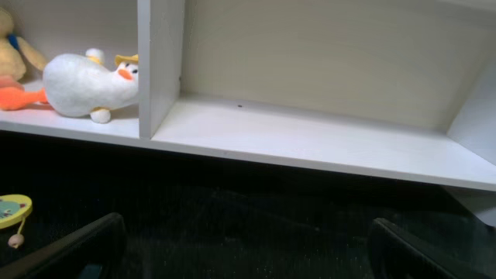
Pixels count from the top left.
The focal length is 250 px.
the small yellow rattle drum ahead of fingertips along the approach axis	13 centimeters
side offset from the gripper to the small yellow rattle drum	Left 25 centimeters
